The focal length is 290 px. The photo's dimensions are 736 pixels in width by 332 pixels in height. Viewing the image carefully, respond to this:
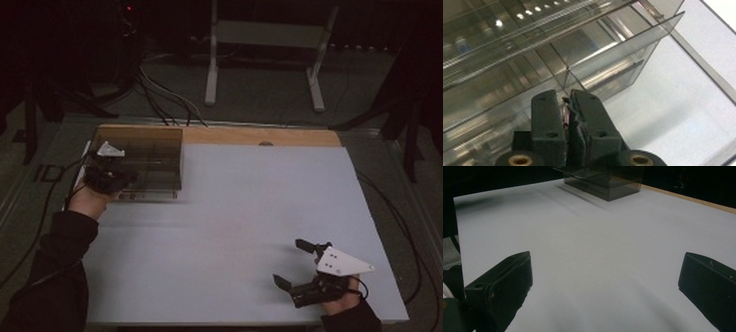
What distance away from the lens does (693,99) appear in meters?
0.243

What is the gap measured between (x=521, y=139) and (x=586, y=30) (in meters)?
0.179

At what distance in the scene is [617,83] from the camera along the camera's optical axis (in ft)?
0.687

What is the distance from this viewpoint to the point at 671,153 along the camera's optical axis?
0.702 ft

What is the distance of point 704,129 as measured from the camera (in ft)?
0.758

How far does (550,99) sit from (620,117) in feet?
0.404

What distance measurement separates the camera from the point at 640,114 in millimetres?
225

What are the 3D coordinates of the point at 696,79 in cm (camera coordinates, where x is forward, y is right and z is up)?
(25.5, 8.4, 0.2)

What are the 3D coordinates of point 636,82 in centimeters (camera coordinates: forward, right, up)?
(24.1, 3.6, 0.0)

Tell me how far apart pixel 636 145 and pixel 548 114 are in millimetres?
133

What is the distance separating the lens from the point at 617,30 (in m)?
0.263

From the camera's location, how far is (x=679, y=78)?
0.251 m

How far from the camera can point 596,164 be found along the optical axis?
0.079 metres

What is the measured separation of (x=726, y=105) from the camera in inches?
9.73

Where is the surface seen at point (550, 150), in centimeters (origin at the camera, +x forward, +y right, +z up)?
(7.7, -1.1, -1.8)

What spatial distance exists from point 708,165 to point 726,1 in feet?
0.564

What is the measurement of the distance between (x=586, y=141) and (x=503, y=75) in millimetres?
155
